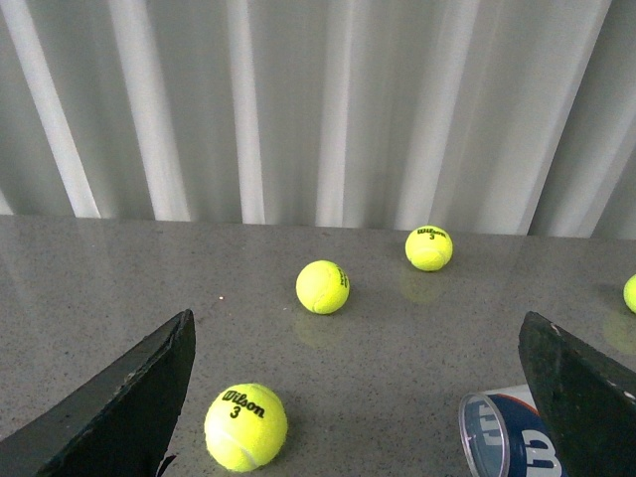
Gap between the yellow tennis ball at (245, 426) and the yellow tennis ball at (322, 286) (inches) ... 6.0
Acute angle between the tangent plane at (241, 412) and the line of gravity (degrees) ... 78
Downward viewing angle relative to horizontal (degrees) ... 30
